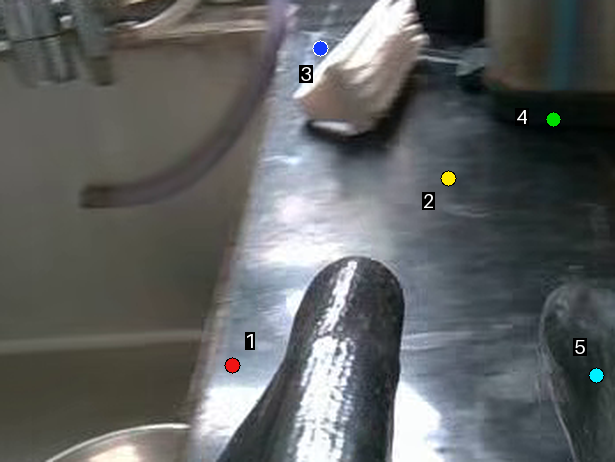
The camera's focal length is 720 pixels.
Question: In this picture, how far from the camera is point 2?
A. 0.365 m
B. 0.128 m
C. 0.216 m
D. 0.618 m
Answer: C.

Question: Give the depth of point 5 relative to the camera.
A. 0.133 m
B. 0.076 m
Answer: B.

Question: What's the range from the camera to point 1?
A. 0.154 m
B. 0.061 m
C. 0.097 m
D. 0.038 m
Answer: A.

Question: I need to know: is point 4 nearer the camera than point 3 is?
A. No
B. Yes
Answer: B.

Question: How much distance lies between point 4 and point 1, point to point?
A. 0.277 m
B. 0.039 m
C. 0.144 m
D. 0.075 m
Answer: C.

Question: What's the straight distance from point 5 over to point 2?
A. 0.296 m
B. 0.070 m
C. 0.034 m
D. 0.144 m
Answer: D.

